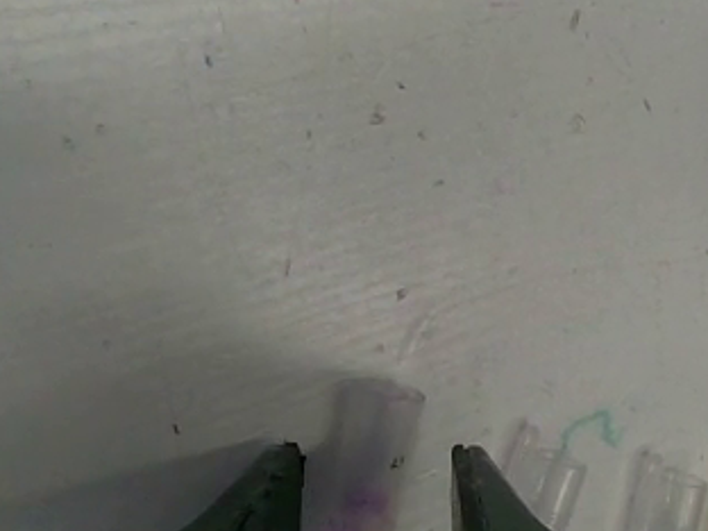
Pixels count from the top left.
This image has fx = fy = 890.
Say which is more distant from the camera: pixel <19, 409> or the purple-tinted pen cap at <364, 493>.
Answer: the purple-tinted pen cap at <364, 493>
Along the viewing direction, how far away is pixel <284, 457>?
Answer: 0.14 m
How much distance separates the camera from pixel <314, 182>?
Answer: 0.15 m
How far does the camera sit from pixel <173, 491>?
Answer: 0.14 m
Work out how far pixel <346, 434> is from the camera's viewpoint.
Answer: 0.16 m
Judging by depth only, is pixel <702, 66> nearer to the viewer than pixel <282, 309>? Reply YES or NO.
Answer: NO
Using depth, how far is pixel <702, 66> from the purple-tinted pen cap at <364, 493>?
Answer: 0.11 m
